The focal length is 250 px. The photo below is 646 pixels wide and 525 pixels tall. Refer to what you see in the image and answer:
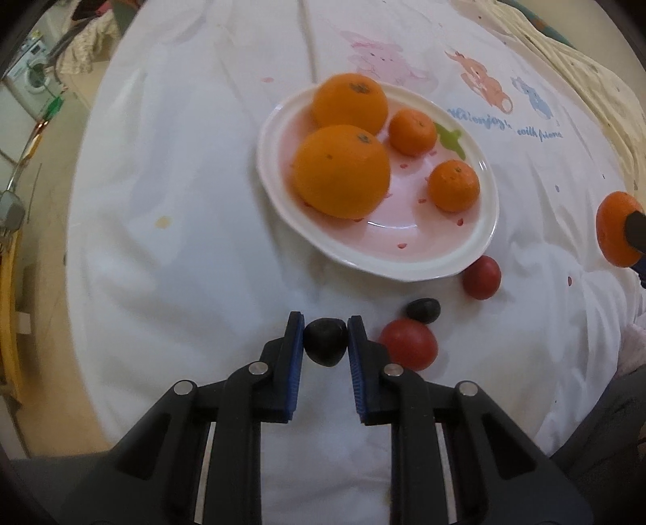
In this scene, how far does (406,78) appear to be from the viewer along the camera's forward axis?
0.750 feet

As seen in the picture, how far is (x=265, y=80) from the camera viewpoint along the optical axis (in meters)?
0.195

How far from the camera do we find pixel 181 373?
0.389 feet

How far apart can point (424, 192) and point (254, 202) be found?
13.6 cm

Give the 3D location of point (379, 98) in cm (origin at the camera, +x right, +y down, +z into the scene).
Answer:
(4.2, -12.2, 15.8)

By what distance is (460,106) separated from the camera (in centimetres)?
22.4

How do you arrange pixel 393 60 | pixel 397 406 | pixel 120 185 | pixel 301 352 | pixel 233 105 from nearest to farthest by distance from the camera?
pixel 397 406 < pixel 301 352 < pixel 120 185 < pixel 233 105 < pixel 393 60

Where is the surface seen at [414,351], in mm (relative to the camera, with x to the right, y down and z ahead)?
(53, 54, 133)

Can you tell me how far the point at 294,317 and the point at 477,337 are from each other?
138 millimetres

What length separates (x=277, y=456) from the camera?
0.364 feet

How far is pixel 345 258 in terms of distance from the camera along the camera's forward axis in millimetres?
138

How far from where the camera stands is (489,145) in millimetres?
210

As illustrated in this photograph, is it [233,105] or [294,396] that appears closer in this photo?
[294,396]

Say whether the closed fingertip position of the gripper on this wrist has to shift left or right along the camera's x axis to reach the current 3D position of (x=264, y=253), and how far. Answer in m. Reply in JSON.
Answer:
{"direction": "left", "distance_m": 0.036}

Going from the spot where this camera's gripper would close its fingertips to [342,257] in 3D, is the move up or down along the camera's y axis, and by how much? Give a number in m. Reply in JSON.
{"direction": "up", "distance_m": 0.036}

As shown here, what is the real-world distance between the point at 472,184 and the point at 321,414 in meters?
0.192

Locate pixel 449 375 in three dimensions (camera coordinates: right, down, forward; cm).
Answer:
(8.6, 8.0, 14.2)

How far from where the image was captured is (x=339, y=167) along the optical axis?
0.432 feet

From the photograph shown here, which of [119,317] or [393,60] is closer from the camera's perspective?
[119,317]

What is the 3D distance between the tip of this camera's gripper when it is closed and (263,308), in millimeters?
38

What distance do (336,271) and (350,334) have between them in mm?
60

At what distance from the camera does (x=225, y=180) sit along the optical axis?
155mm

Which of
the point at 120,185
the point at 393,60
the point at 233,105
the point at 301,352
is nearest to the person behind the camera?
the point at 301,352

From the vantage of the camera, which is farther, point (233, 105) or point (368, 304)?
point (233, 105)

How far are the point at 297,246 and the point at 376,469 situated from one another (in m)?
0.155

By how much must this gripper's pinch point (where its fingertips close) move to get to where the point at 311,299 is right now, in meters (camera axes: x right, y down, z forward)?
(-0.007, -0.010, 0.019)

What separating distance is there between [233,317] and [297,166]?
9.8cm
